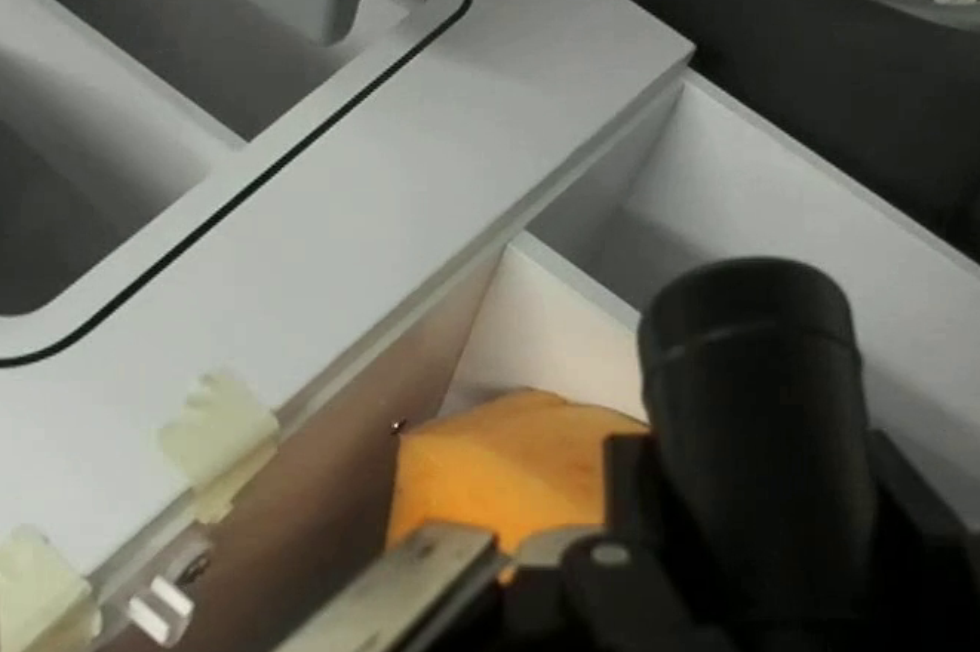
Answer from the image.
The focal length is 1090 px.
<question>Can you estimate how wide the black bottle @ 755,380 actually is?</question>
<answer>Around 2.8 cm.</answer>
